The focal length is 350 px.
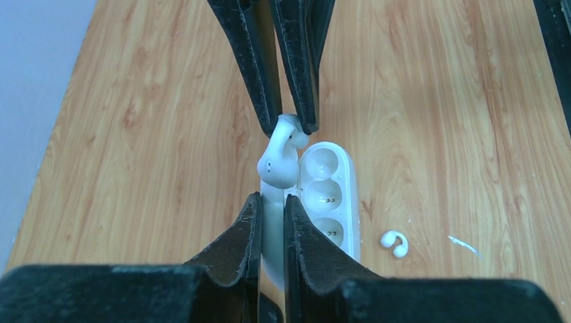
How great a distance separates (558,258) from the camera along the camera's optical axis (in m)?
0.318

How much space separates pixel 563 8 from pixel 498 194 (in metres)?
0.254

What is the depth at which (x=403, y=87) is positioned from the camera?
1.390ft

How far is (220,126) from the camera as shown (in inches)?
18.59

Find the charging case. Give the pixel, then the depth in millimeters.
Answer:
(327, 195), 154 millimeters

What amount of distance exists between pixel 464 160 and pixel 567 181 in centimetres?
9.3

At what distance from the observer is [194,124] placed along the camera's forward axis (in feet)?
1.593

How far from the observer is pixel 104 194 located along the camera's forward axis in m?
0.481

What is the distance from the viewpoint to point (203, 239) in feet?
1.366

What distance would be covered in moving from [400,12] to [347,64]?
105mm

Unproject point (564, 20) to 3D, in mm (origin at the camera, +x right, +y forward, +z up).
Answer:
(328, 409, 167)

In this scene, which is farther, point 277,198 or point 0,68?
point 0,68

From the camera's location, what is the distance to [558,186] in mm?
340

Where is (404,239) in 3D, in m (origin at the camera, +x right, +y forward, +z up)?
(0.121, 0.353, -0.079)

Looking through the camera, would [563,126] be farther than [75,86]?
No

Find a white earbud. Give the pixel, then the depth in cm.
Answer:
(279,164), 14.4 cm

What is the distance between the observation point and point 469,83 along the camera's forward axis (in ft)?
1.325

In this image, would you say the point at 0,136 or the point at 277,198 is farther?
the point at 0,136

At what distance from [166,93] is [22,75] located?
22.4cm
